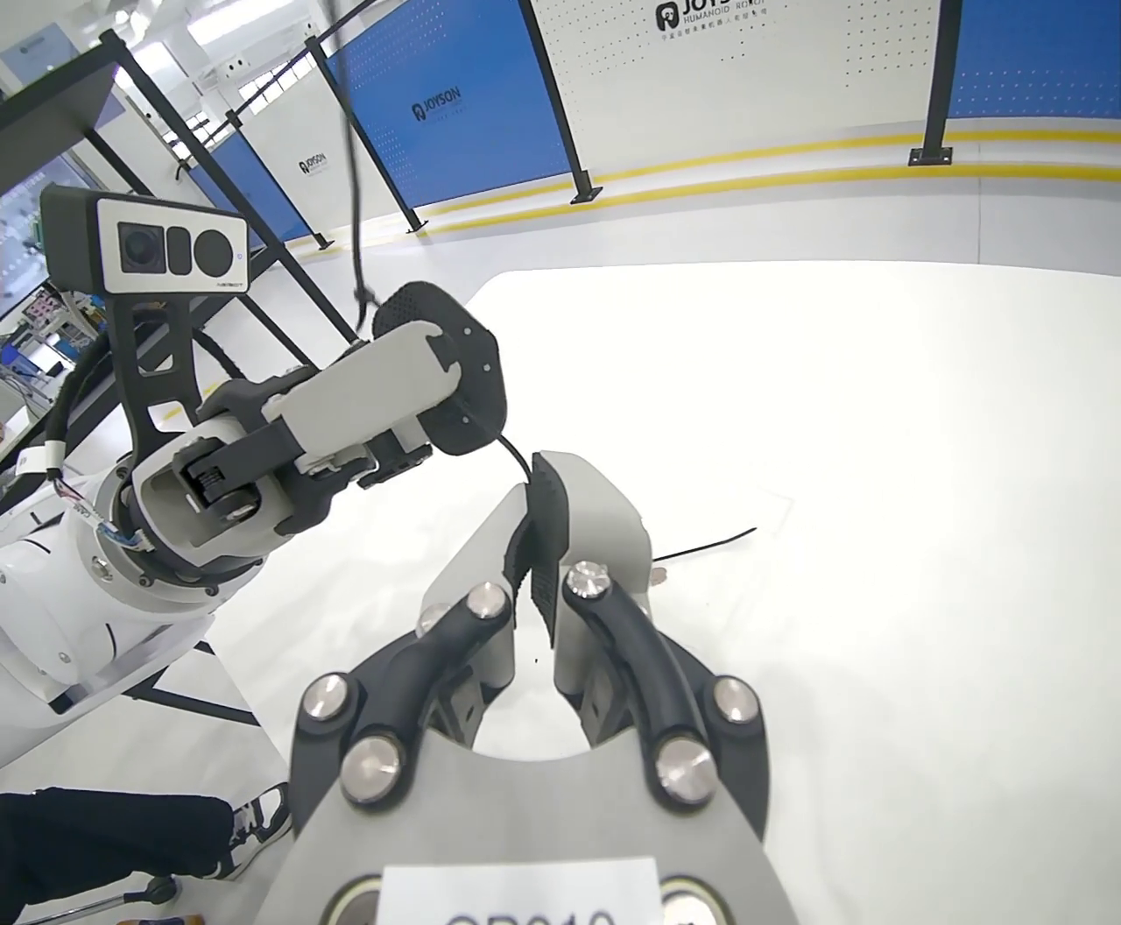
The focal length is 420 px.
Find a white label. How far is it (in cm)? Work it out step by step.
Pixel: (574, 891)
Edge pixels: (381, 891), (659, 891)
Size in the image = 659 − 381 = 278 px
Real size ≈ 3.3 cm
Distance from the camera = focal length × real size ÷ size in the image = 420 × 3.3 ÷ 278 = 5.0 cm
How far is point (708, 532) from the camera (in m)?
0.283
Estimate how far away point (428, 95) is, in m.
2.205
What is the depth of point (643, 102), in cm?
178.7
